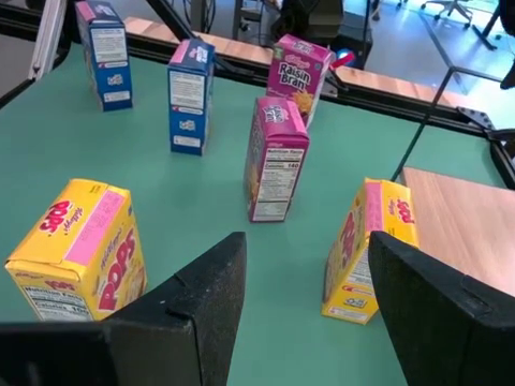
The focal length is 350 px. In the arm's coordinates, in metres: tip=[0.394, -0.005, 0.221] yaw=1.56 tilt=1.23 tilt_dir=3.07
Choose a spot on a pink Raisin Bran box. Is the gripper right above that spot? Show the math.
Pink Raisin Bran box: pixel (277, 160)
Where the gripper would land: below the image
Offset right in the image ≈ 0.003 m
Offset up in the image ≈ 0.202 m
Image right, in the arm's axes = (cos(yaw), sin(yaw)) = (cos(1.56), sin(1.56)) = (0.011, 1.000)
Image up, in the arm's axes = (-sin(yaw), cos(yaw)) = (-1.000, 0.011)
Move = offset right × image right + offset up × image up = 0.003 × (0.011, 1.000) + 0.202 × (-1.000, 0.011) = (-0.202, 0.005) m
Target = tip + move = (0.394, -0.005) + (-0.202, 0.005) = (0.192, 0.000) m
Distance to move = √((-0.202)² + 0.005²) = 0.202 m
Lined up (within 0.02 m)? 0.202 ≥ 0.02, so no
